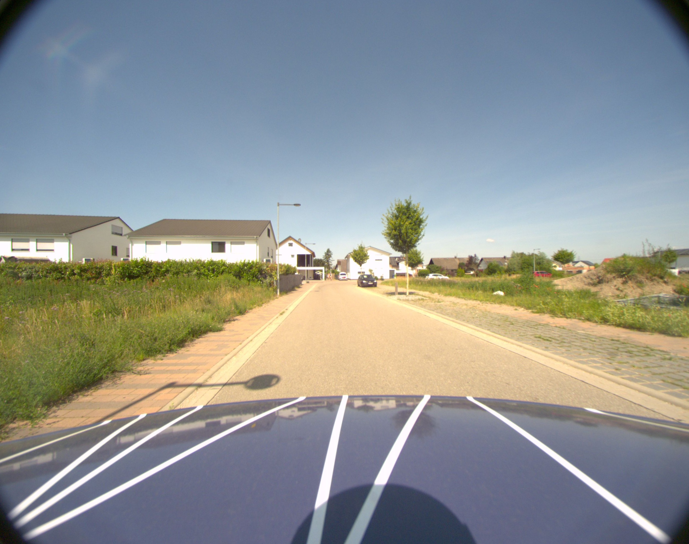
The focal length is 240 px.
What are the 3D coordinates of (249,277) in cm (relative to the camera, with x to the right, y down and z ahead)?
(-648, 16, 1627)

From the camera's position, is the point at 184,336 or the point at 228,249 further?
the point at 228,249

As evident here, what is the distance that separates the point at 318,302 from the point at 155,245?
24429 millimetres

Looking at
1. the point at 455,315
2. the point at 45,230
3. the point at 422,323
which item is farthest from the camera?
the point at 45,230

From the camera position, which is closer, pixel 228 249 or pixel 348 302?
pixel 348 302

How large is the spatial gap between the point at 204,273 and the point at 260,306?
6.78 meters

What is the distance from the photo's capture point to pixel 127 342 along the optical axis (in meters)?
4.91

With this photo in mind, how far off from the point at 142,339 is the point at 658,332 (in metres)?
10.4

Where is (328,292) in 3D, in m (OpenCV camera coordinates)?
(-1.48, 1.53, 20.66)

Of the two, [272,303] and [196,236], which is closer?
[272,303]

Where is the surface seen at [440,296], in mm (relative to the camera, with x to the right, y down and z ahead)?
(5880, 1323, 14964)

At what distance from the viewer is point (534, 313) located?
819 cm

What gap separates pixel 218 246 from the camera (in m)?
28.1

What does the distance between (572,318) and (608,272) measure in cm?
741

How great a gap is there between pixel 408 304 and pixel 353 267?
4259 cm

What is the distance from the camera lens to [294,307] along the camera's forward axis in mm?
12207

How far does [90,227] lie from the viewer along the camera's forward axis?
2810cm

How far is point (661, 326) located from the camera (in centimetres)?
500

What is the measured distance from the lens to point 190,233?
1108 inches

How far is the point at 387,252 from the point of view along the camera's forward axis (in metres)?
54.1

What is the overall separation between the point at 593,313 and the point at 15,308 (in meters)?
21.3

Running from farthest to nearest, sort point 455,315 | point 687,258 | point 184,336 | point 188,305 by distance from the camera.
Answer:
point 687,258 > point 188,305 > point 455,315 > point 184,336

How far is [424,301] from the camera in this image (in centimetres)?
1274
